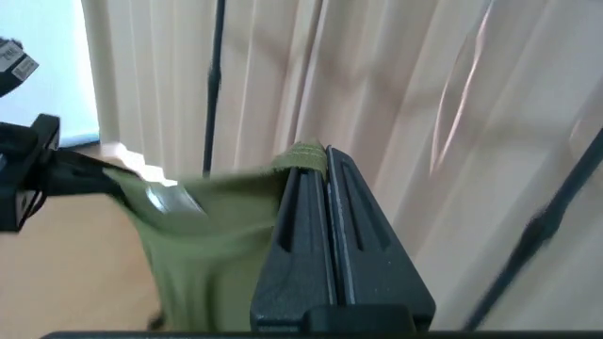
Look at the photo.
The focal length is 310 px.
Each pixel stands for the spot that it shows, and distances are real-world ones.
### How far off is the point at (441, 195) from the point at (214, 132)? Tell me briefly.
Best guess: 0.774 m.

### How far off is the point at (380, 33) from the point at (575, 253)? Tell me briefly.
Best guess: 0.668 m.

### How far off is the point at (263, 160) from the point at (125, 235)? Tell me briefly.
Best guess: 0.706 m.

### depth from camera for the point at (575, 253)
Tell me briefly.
Somewhere near 0.685 m.

